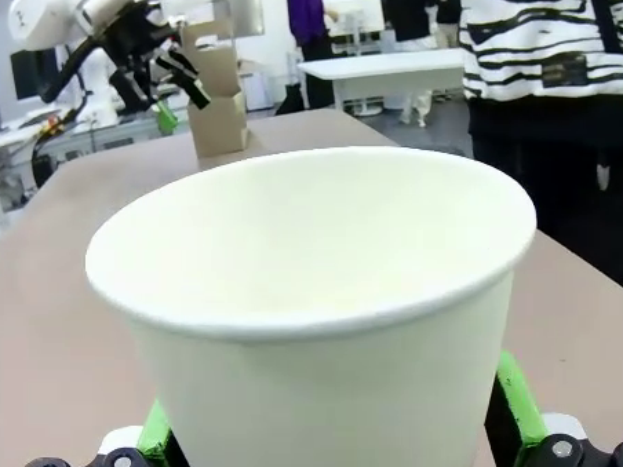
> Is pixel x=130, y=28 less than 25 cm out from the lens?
No
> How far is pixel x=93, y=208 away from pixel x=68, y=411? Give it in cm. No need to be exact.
~44 cm
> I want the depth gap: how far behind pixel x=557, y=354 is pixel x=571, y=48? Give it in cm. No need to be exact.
Pixel x=571, y=48 sits 19 cm further back.
